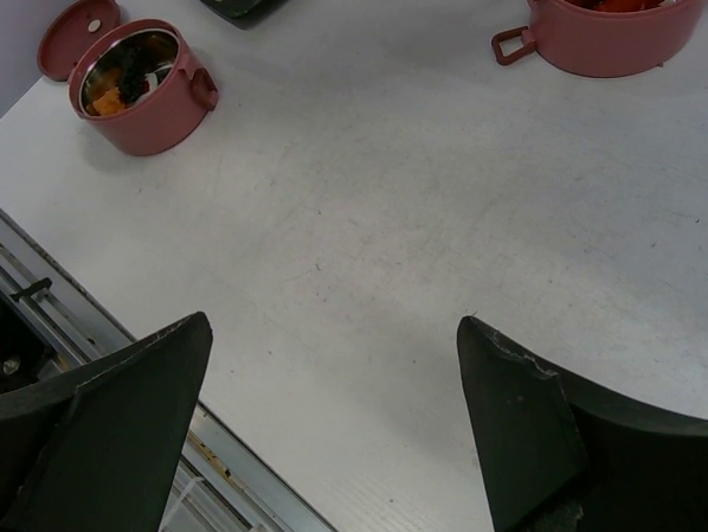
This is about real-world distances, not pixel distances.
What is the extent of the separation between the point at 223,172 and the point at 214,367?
21.2 centimetres

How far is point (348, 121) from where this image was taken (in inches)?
19.04

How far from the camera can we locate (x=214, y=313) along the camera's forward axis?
1.420 ft

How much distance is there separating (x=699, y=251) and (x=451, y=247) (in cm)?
18.4

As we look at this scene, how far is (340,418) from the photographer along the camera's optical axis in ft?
1.196

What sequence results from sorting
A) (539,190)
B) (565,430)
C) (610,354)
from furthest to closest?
(539,190), (610,354), (565,430)

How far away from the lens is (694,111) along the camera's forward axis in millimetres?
391

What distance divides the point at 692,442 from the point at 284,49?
1.926 feet

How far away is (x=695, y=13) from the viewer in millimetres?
383

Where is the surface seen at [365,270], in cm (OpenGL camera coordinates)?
(1.0, -0.4, -41.1)

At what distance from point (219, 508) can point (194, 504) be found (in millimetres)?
23

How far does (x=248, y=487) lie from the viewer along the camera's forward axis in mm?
367

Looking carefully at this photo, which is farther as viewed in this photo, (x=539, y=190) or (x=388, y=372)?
(x=539, y=190)

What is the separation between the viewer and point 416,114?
0.465 meters

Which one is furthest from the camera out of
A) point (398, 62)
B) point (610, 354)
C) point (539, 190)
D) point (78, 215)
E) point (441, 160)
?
point (78, 215)

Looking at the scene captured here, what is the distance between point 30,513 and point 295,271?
36.3cm

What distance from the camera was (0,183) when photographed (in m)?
0.594

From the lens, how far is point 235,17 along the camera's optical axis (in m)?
0.570

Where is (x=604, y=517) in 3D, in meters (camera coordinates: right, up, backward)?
(0.036, -0.036, -0.065)

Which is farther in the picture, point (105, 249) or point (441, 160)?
point (105, 249)

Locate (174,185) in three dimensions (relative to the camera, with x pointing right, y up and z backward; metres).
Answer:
(-0.198, 0.089, -0.512)

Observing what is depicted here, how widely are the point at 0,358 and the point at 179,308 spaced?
0.199 metres

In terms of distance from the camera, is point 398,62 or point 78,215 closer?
point 398,62
